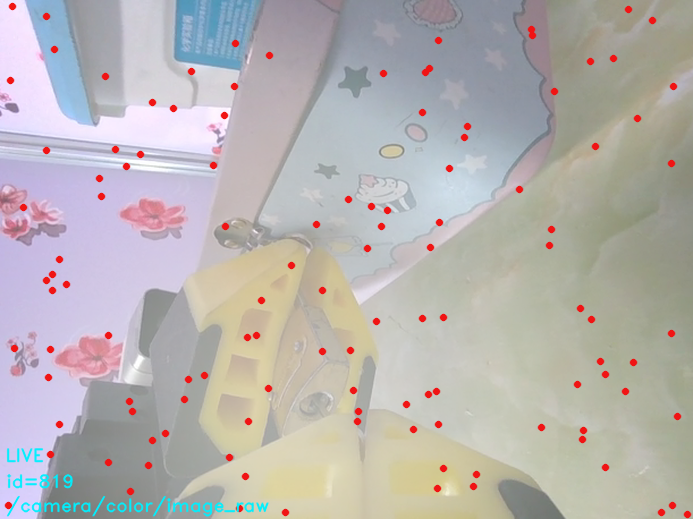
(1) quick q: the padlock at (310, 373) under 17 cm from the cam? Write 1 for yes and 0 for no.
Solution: 1
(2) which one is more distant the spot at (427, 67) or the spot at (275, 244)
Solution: spot at (275, 244)
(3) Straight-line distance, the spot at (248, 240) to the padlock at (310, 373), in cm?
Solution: 6.1
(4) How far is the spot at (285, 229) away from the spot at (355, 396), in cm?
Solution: 5.9
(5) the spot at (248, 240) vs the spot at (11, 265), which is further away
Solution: spot at (11, 265)
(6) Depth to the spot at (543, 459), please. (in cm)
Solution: 14.7
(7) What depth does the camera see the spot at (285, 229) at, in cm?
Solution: 14.7
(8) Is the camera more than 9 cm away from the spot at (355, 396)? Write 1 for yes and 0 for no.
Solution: 1
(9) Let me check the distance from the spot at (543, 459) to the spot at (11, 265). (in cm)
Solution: 85.8
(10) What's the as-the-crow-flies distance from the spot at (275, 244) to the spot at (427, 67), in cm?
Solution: 7.1
